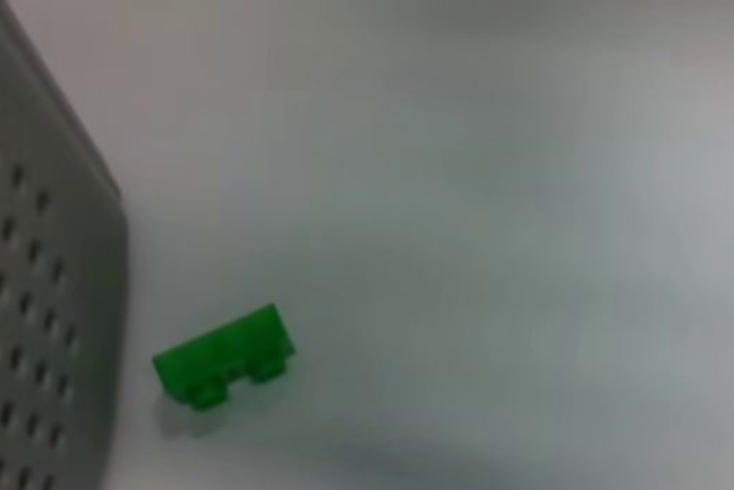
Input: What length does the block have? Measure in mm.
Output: From one end to the other, the block is roughly 31mm.
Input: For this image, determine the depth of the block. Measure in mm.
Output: The camera depth at the block is 200mm.
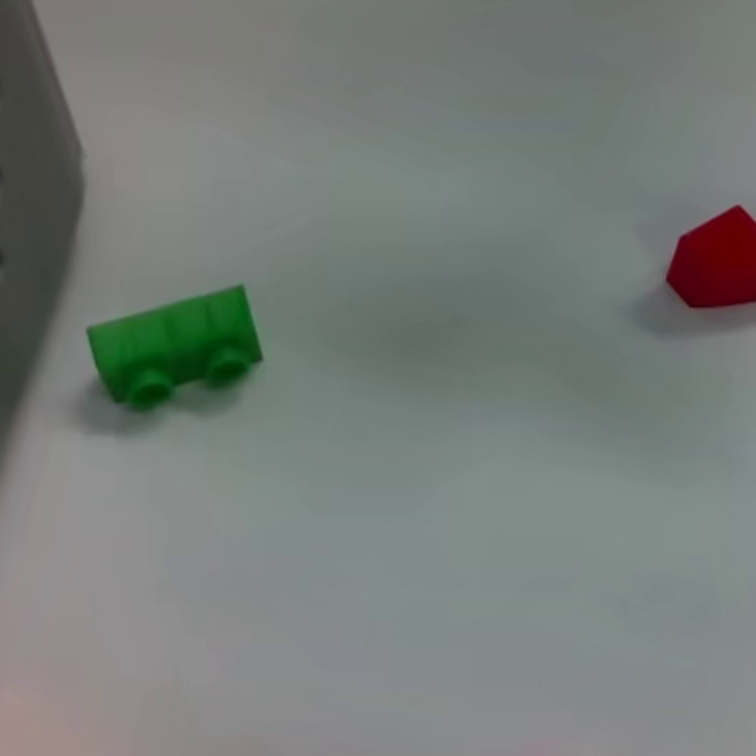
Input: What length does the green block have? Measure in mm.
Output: From one end to the other, the green block is roughly 31mm.
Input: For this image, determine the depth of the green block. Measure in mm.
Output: The camera depth at the green block is 225mm.
